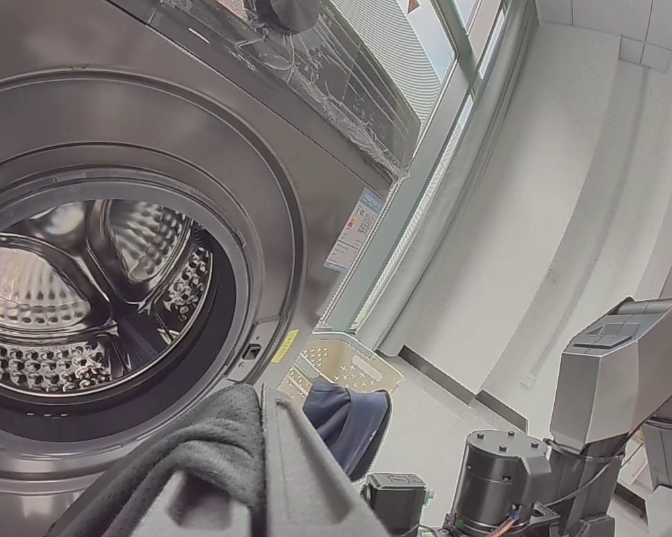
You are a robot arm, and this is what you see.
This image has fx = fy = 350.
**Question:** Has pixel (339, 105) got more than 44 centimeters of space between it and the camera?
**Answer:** no

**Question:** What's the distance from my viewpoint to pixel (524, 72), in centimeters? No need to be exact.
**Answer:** Depth: 231 centimeters.

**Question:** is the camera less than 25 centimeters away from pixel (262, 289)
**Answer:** no

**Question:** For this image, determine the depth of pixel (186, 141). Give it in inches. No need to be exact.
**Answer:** It's roughly 9 inches from the lens.

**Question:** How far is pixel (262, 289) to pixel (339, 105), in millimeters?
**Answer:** The distance is about 211 millimeters.

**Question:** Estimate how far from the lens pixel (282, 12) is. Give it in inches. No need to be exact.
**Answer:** The camera is 8 inches from pixel (282, 12).

